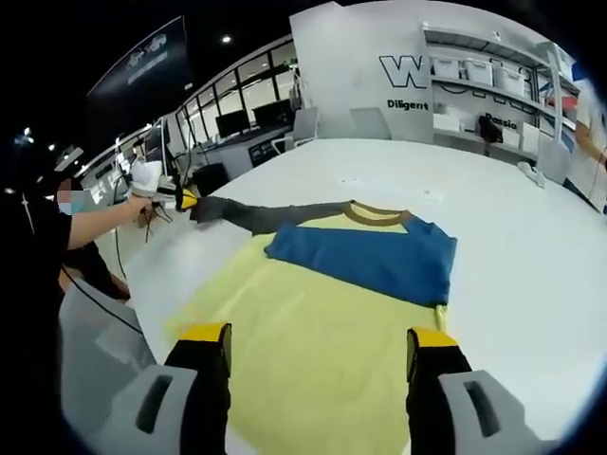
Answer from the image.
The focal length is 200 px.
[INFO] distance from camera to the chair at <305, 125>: 1.97 m
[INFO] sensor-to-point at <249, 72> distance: 2.86 m
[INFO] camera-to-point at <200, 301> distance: 0.28 m
